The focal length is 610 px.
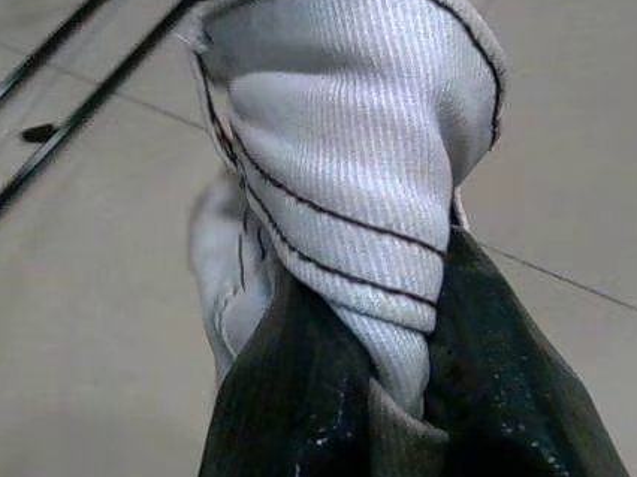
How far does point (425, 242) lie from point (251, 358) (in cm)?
2.2

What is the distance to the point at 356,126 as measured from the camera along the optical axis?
65mm

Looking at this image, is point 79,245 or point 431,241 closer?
point 431,241

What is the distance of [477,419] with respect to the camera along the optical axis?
0.06m

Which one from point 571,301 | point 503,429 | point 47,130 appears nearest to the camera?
point 503,429

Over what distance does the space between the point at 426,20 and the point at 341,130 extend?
0.61 inches

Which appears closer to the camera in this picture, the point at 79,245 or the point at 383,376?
the point at 383,376

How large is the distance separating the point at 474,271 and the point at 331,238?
18 millimetres

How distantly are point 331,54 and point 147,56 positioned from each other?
0.92 metres

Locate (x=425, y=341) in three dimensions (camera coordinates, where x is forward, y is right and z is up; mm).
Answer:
(65, 12, -11)

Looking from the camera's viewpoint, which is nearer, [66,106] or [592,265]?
[592,265]

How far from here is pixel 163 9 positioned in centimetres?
93.5

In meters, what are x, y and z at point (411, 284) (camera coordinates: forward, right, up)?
(0.063, 0.010, -0.005)

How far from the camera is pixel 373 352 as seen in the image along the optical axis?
0.206 ft

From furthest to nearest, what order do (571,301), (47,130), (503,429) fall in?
1. (47,130)
2. (571,301)
3. (503,429)

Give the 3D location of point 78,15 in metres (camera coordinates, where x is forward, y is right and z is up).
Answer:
(0.940, -0.383, 0.356)

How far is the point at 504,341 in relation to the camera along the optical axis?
6.2cm

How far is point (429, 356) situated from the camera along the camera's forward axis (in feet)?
0.21

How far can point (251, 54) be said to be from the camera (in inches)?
3.07

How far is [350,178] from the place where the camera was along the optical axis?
64mm

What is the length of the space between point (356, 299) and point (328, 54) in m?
0.03

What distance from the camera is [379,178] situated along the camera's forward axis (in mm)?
64
